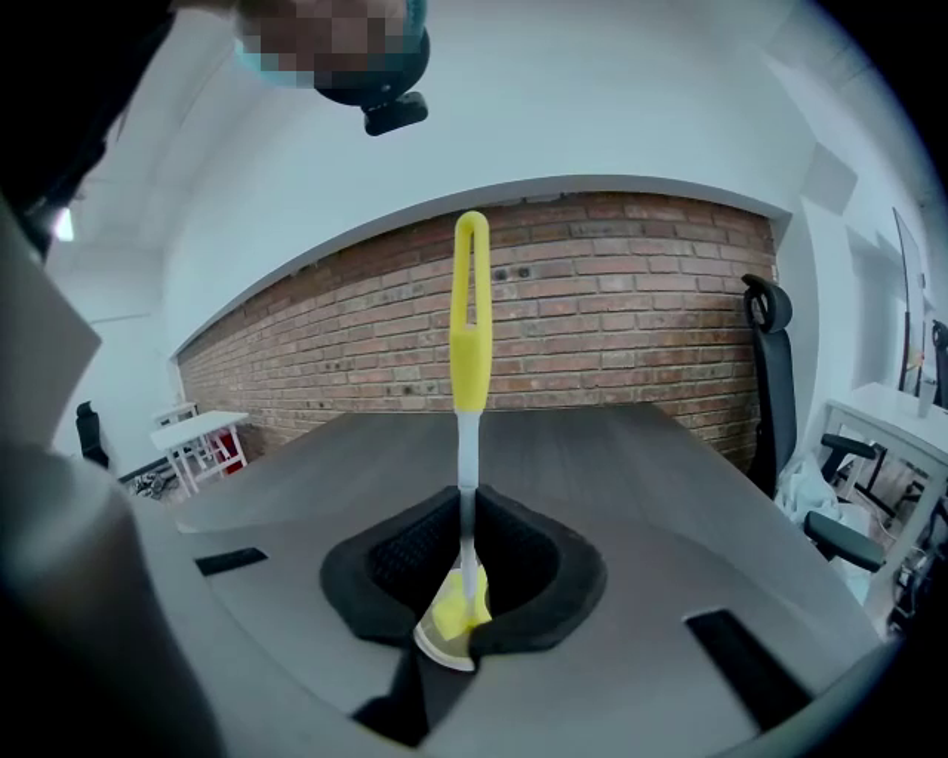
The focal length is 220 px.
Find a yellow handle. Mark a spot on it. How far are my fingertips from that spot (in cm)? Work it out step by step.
Where the fingertips would meet: at (457, 477), depth ≈ 10.7 cm
Yellow handle: at (471, 341), depth ≈ 10.0 cm
Ahead = object depth - fingertip depth = 10.0 - 10.7 = -0.7 cm
Right of the fingertips ≈ 0.7 cm
Down from the fingertips ≈ -6.7 cm
Total distance = √(ahead² + right² + down²) = √((-0.7)² + 0.7² + (-6.7)²) = 6.8 cm
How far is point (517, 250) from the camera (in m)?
0.64
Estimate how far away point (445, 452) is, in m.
0.52
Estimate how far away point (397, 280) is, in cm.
74.3
